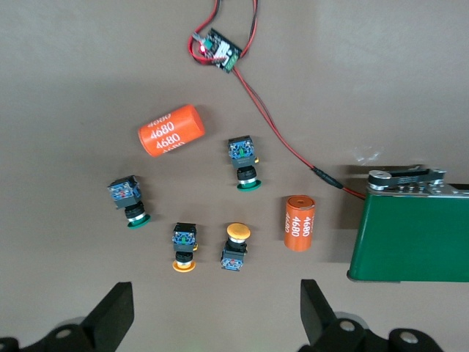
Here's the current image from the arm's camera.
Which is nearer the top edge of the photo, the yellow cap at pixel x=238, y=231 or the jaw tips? The yellow cap at pixel x=238, y=231
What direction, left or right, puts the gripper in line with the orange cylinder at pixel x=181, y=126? Left
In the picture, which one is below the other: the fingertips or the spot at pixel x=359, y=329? The spot at pixel x=359, y=329
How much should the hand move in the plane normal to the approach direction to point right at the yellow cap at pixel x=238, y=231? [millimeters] 12 mm right; 49 mm down
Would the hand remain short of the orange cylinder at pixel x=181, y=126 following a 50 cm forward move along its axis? No
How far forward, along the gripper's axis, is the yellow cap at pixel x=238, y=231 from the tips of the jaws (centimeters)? 29.6 cm
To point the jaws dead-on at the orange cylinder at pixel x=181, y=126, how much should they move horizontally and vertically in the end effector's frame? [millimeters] 63 mm left; 113 mm up
